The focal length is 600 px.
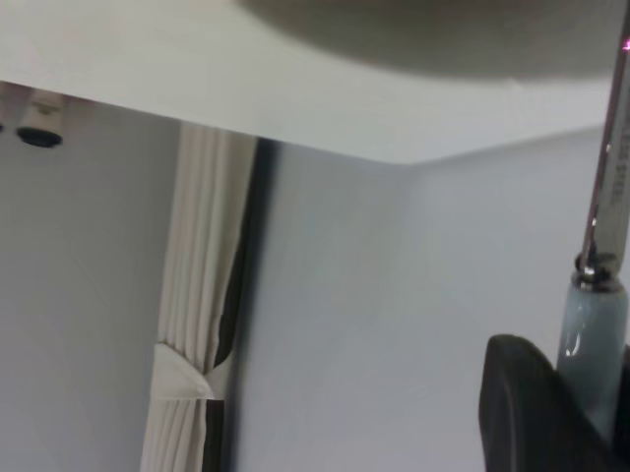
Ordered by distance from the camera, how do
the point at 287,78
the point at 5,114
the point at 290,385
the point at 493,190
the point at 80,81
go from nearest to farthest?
the point at 287,78
the point at 80,81
the point at 493,190
the point at 290,385
the point at 5,114

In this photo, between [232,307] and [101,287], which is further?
[101,287]

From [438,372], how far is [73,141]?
98.7 cm

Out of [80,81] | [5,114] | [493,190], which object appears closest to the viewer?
[80,81]

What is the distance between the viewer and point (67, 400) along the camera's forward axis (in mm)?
1276

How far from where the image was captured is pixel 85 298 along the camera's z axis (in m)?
1.279

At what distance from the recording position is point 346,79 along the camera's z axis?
1.252 ft

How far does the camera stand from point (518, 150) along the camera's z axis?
496 mm

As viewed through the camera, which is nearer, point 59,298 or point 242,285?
point 242,285

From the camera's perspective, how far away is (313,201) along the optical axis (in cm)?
84.8

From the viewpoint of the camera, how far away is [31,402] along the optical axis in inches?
49.62

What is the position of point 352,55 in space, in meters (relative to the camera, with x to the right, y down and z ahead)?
(0.018, -0.107, 0.344)

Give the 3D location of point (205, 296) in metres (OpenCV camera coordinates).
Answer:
(-0.189, 0.087, 0.978)

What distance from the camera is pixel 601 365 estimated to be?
0.113 meters

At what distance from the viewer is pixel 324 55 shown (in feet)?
1.138

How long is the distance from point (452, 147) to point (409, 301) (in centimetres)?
17.1

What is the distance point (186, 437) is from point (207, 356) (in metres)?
0.163

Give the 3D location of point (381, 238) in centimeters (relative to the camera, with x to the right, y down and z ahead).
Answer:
(6.7, -0.5, 67.6)

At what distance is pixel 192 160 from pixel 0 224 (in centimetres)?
53.8

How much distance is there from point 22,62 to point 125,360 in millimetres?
983

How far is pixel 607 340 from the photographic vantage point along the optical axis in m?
0.109

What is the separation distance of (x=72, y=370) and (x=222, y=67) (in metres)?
1.075

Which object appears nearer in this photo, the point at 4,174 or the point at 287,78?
the point at 287,78
